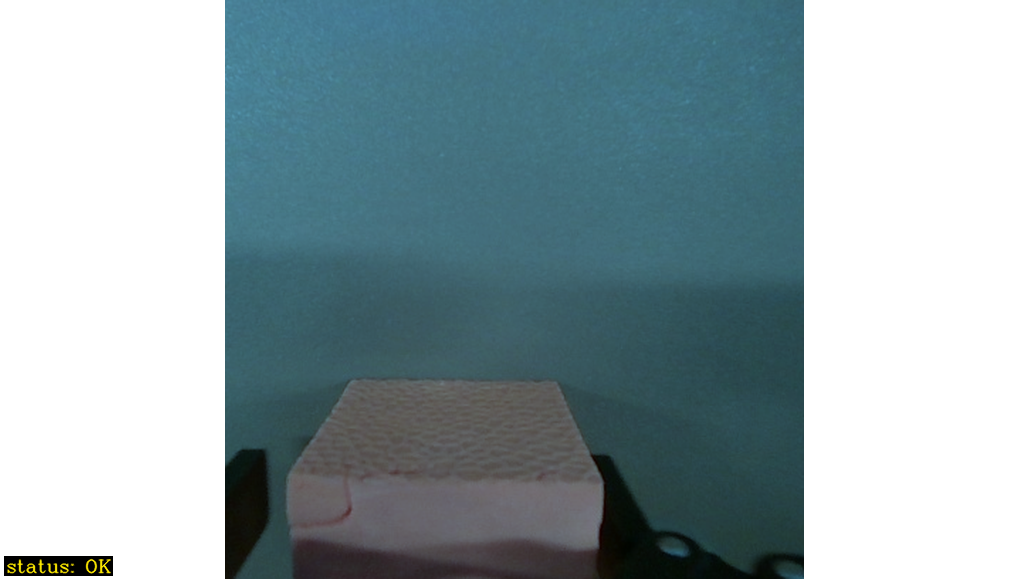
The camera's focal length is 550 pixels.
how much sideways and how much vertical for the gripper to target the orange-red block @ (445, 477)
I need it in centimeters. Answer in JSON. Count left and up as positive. {"left_cm": -0.8, "up_cm": 3.1}
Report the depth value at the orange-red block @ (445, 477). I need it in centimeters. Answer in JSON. {"result_cm": 10.1}
